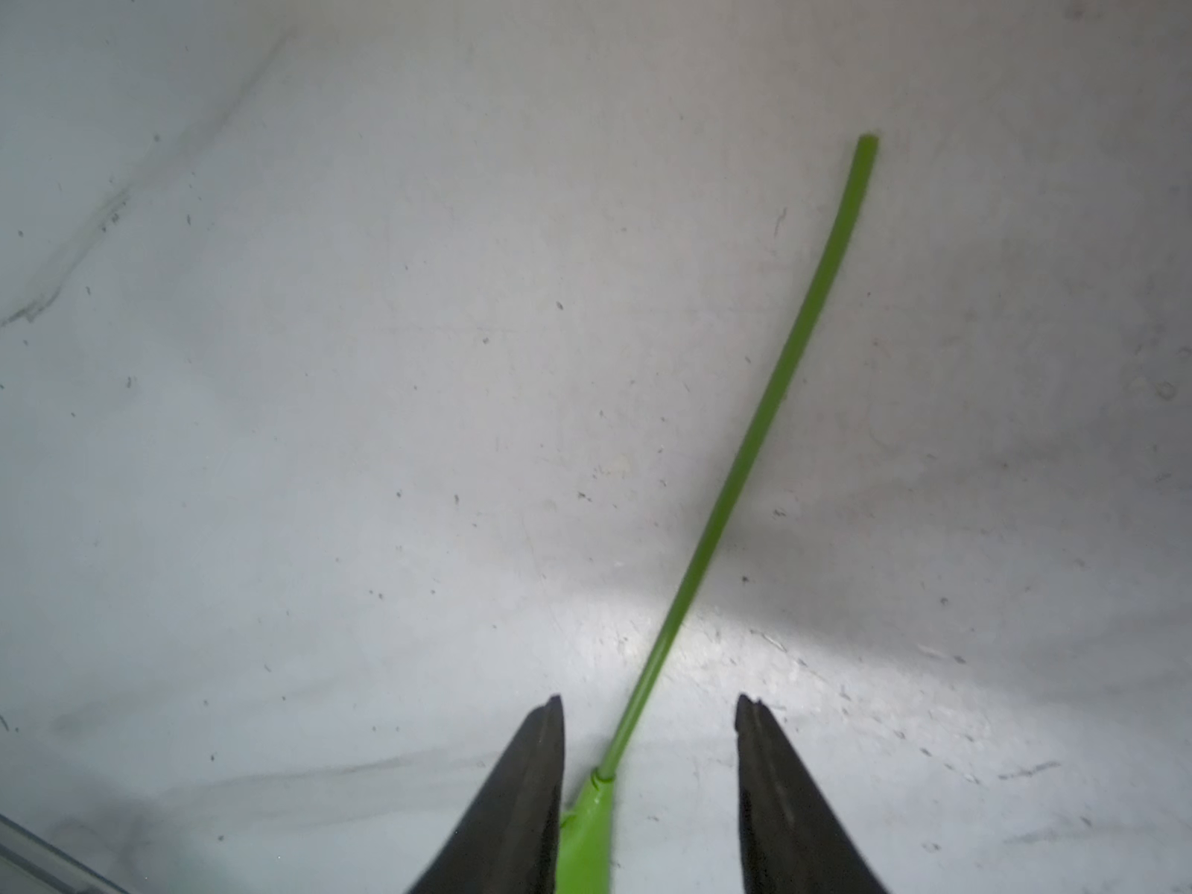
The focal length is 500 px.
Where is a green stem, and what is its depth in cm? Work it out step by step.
Pixel: (834, 252)
Endpoints: (609, 779), (876, 137)
Apparent span = √((876 − 609)² + (779 − 137)²) = 695 px
Real span ≈ 18.2 cm
Distance from the camera = focal length × real span / apparent span = 500 × 18.2 / 695 = 13.1 cm
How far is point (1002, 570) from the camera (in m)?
0.120
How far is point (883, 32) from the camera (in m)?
0.119
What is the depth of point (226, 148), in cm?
18.7
